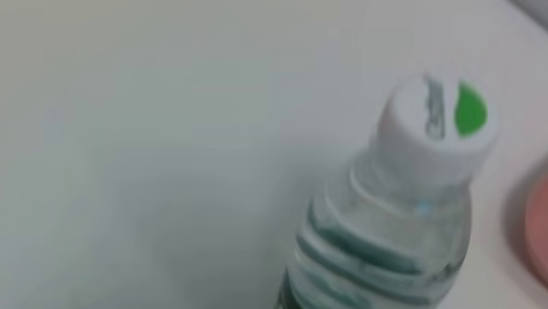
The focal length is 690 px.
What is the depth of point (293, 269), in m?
0.267
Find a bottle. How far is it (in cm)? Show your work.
Position in the image: (378, 287)
Edges: (305, 215), (456, 277)
Apparent span = √((456 - 305)² + (277 - 215)²) = 163 px
Physical span ≈ 5.6 cm
Depth = focal length × physical span / apparent span = 690 × 5.6 / 163 = 23.7 cm
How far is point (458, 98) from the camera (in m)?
0.197
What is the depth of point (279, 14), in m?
0.490
